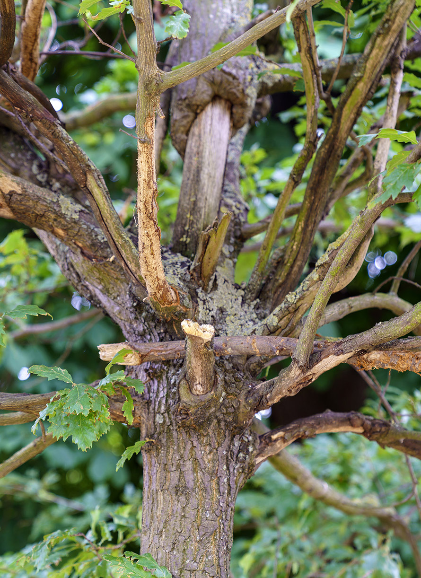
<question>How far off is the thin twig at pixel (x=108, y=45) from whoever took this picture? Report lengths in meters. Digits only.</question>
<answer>0.991</answer>
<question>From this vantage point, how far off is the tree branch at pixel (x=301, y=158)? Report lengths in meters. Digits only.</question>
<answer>1.329</answer>
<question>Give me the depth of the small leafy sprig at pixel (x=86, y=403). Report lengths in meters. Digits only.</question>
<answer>1.074</answer>
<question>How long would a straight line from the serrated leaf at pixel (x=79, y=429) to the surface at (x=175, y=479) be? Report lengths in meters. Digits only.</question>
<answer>0.217</answer>
